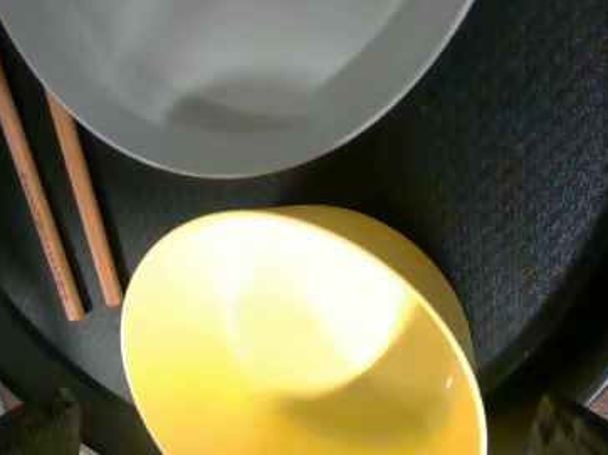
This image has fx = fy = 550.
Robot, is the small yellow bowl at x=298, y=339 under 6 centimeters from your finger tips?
no
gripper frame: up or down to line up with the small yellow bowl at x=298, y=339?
down
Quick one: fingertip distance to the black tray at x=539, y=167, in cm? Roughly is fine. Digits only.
10
